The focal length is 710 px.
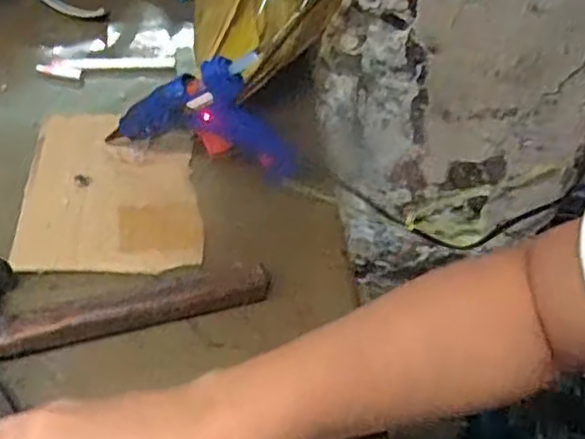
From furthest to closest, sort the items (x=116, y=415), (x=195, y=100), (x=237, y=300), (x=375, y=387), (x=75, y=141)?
1. (x=75, y=141)
2. (x=195, y=100)
3. (x=237, y=300)
4. (x=375, y=387)
5. (x=116, y=415)

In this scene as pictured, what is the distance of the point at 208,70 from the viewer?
1.572 ft

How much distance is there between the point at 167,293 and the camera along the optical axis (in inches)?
16.91

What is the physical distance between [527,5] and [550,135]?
0.404 feet

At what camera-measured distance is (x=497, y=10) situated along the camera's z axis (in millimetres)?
492

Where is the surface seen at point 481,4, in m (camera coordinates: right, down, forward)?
(0.125, -0.144, 0.487)

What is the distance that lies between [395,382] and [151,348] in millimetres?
153

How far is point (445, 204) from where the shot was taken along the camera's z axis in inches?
24.44

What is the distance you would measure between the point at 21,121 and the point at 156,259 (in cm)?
20.2

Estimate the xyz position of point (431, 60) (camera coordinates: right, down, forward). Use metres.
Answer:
(0.097, -0.113, 0.516)

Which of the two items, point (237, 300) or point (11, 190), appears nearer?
point (237, 300)

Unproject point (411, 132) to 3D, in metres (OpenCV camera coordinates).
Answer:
(0.091, -0.068, 0.566)

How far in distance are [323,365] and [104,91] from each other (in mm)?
363

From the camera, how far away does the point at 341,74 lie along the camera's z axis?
60.1cm

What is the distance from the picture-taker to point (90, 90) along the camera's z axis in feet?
1.974

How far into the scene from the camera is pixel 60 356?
41.1 cm

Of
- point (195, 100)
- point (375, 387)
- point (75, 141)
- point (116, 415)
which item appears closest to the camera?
point (116, 415)

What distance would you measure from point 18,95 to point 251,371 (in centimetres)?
38.1

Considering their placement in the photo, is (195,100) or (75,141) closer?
(195,100)

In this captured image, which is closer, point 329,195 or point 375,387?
point 375,387

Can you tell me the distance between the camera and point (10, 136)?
558 mm

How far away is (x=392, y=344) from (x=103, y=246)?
208mm

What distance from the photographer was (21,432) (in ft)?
0.966
